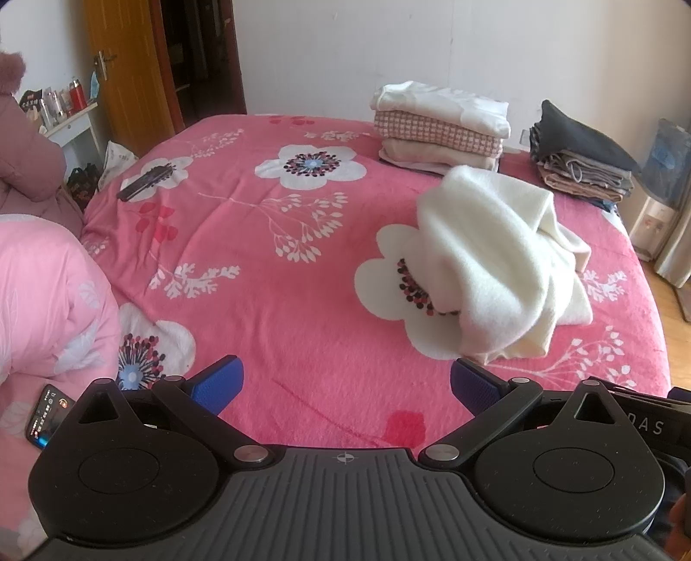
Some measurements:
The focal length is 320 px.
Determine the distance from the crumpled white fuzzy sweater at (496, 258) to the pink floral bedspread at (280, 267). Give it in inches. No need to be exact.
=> 12in
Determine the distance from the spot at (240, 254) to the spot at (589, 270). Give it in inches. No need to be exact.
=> 24in
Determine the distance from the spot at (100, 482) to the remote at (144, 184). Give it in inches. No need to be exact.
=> 35in
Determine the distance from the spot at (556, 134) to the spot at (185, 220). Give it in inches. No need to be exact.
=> 32in
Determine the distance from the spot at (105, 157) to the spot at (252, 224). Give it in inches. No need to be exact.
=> 54in
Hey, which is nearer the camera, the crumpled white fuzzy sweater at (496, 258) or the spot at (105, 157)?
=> The crumpled white fuzzy sweater at (496, 258)
